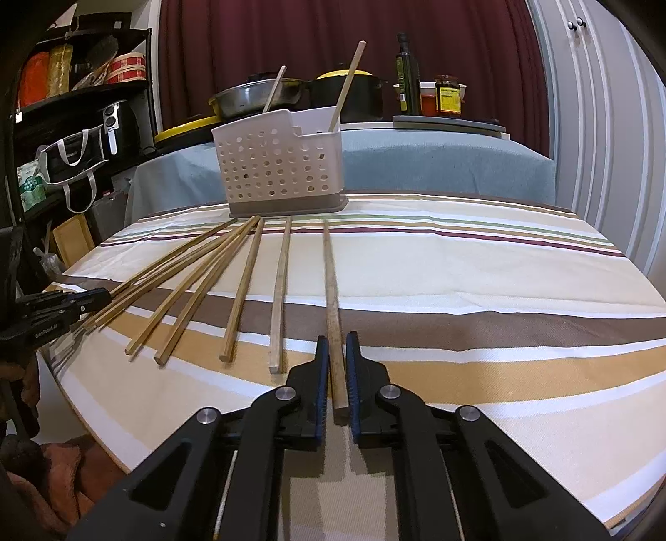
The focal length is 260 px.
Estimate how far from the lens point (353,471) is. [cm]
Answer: Around 7.7 cm.
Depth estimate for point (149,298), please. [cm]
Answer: Around 19.3 cm.
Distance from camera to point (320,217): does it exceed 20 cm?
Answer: Yep.
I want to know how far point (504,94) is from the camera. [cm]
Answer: Around 58.2 cm.
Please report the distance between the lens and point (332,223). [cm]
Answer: Around 29.3 cm.
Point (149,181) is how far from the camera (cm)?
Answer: Around 65.3 cm.
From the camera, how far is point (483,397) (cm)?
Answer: Around 9.4 cm.
